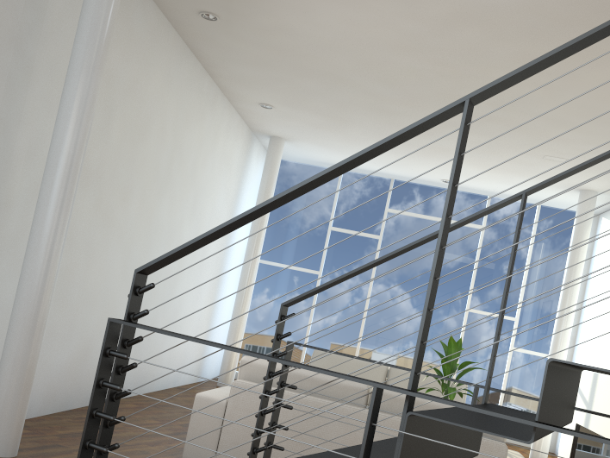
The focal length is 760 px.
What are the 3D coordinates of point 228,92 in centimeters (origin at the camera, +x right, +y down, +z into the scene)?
(-60, -107, 608)

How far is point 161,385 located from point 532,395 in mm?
3846

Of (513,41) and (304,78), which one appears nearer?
(513,41)

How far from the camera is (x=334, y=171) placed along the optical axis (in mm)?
1730

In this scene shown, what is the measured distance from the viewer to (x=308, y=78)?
17.4ft

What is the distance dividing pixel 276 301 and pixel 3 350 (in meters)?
5.15

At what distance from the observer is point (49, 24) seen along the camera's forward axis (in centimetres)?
338

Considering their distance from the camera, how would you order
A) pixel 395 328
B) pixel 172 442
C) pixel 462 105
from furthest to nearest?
pixel 395 328 → pixel 172 442 → pixel 462 105

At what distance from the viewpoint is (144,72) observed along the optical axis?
451cm

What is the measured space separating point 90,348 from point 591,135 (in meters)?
3.58

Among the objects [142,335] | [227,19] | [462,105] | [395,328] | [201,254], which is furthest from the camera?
[395,328]

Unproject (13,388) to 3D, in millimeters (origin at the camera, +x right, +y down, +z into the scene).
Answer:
(-1178, 643, 3014)

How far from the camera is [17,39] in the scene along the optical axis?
315 cm

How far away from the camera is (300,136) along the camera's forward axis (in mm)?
7067

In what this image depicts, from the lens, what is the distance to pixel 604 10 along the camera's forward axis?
137 inches

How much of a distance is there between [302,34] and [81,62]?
5.51 feet

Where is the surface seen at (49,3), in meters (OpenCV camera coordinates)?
(-1.12, -0.98, 3.35)

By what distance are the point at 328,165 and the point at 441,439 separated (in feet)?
20.8

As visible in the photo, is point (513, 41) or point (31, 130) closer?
point (31, 130)

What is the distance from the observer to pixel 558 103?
4787 mm

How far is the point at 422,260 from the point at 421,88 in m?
3.24

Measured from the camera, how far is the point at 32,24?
10.6 ft
